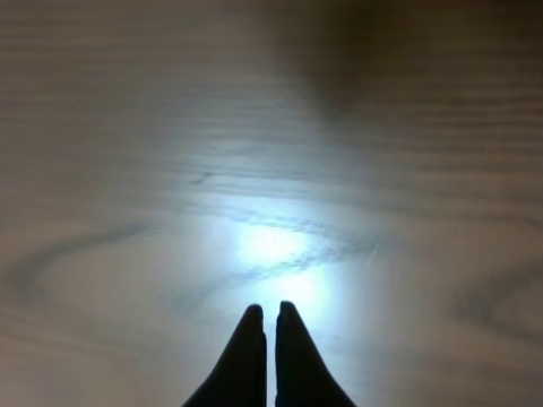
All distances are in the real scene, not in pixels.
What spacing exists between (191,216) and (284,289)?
0.058 m

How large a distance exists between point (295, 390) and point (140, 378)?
197 millimetres

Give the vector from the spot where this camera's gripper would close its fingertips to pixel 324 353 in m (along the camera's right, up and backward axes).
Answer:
(0.029, -0.044, -0.098)

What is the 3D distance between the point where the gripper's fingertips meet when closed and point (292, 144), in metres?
0.085

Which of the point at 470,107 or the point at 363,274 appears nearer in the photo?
the point at 470,107

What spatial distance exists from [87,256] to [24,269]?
4.4cm

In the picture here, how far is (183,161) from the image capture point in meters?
0.164

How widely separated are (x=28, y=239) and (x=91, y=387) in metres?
0.107

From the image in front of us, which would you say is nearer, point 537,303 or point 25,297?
point 537,303

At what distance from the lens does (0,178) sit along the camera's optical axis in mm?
182

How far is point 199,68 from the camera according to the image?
14.8cm

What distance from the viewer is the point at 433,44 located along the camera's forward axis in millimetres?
133

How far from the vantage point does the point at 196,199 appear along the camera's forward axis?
17.1cm

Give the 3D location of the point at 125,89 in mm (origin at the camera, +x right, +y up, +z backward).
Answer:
(-63, 49, -156)

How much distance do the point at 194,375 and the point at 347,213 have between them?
0.136 meters

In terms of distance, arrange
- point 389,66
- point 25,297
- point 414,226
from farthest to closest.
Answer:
point 25,297 → point 414,226 → point 389,66

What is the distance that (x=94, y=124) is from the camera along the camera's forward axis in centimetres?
16.4

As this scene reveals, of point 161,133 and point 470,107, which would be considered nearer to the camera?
point 470,107

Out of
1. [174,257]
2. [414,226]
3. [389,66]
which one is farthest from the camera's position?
[174,257]

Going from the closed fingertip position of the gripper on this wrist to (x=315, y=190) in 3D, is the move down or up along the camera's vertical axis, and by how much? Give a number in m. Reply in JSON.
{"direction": "up", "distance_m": 0.040}

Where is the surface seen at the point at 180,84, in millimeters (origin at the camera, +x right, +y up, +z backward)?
(-38, 50, -152)

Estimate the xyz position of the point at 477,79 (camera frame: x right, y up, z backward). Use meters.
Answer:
(0.076, 0.046, -0.135)

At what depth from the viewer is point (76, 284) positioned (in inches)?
7.93

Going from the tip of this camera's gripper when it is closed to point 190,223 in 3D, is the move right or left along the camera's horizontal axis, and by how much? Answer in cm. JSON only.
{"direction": "left", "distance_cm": 3.7}

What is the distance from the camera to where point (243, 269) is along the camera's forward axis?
0.181 metres

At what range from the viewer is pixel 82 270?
0.197 metres

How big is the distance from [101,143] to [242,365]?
13.6cm
